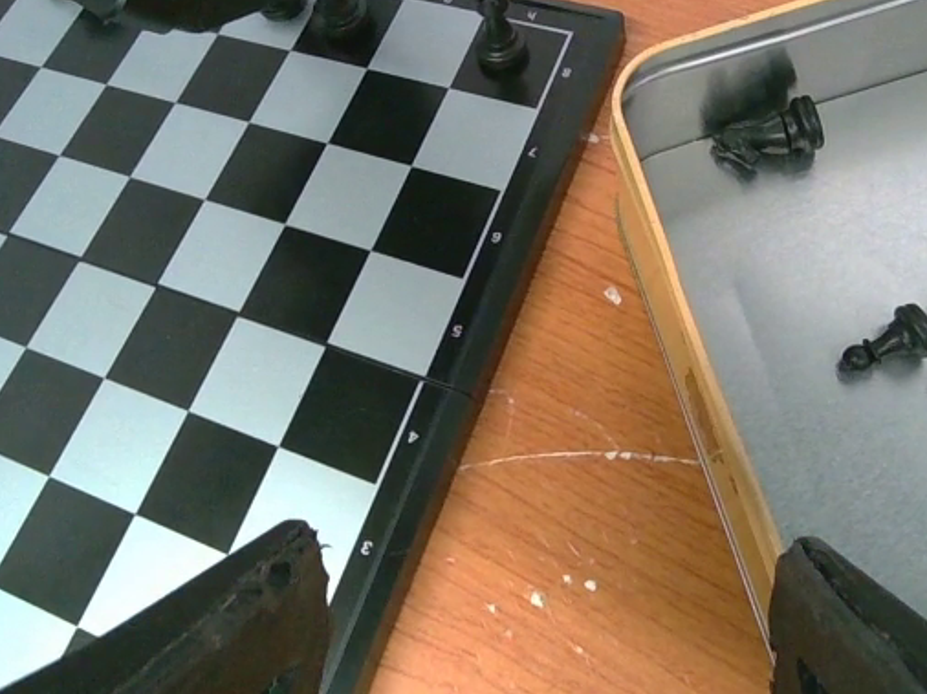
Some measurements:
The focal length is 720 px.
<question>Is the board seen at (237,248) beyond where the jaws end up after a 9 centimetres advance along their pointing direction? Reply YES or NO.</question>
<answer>YES.</answer>
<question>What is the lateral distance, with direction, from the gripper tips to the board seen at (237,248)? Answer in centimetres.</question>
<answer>10.2 centimetres left.</answer>
